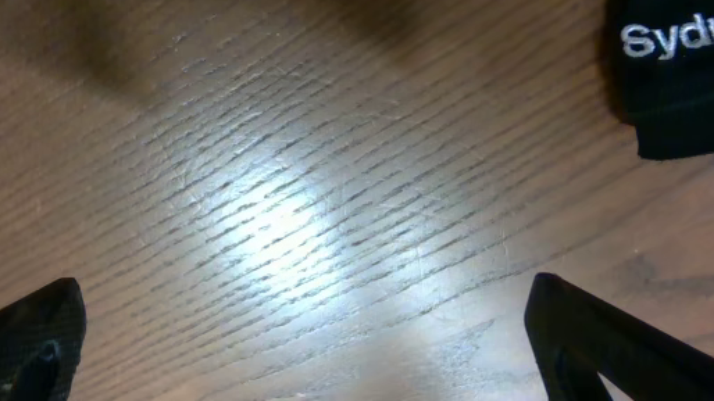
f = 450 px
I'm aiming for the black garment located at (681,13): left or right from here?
Pretty sure it's right.
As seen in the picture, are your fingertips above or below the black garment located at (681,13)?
In the picture, the fingertips are below the black garment located at (681,13).
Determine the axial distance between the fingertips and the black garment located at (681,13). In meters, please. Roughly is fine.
0.05 m in the pointing direction.
